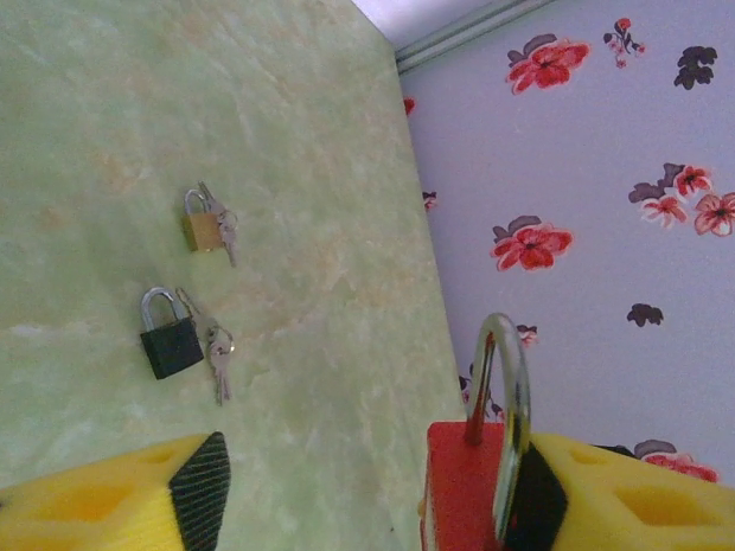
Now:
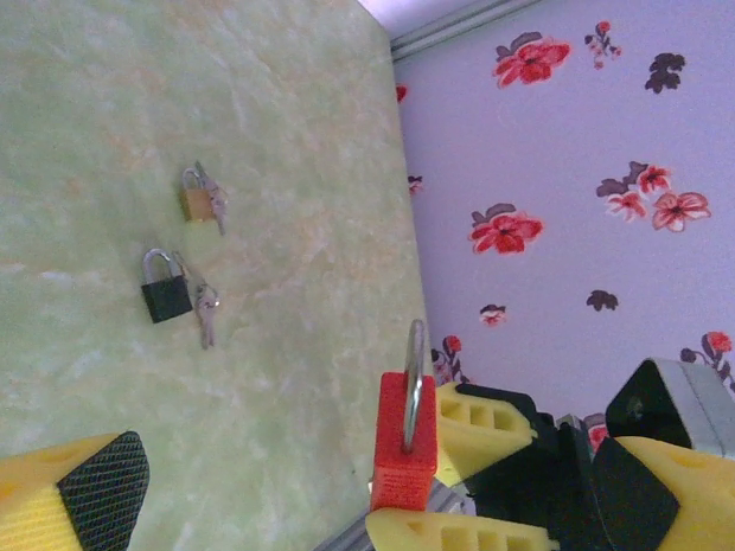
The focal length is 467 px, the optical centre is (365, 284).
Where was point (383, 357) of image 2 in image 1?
[414, 391]
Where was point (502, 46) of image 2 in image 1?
[514, 51]
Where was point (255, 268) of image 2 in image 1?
[272, 302]
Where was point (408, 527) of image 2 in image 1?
out of view
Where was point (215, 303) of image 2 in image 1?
[229, 349]
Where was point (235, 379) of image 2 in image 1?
[256, 438]
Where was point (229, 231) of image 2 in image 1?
[240, 261]
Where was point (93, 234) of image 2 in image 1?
[77, 273]
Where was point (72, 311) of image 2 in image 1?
[53, 373]
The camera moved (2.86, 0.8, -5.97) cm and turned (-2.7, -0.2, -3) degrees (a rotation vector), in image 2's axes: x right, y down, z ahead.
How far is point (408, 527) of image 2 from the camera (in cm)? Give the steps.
Same point in image 1: out of view, so can't triangulate
Depth by eye ≈ 16.3 cm
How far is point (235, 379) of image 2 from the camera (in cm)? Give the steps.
Same point in image 1: (256, 438)
Lens distortion: small
Corrected for the turn = (256, 438) rotated by (2.7, 0.2, 3) degrees = (252, 408)
Shift in y = 408 - 379 = 29 px
Pixels from centre = 408 - 284 = 124 px
Depth = (focal length * move down - pixels from centre * move ahead) / shift = (467 * 0.8 - 124 * (-5.97)) / 29 = (373.6 - (-740.28)) / 29 = 1113.88 / 29 = 38.4 cm
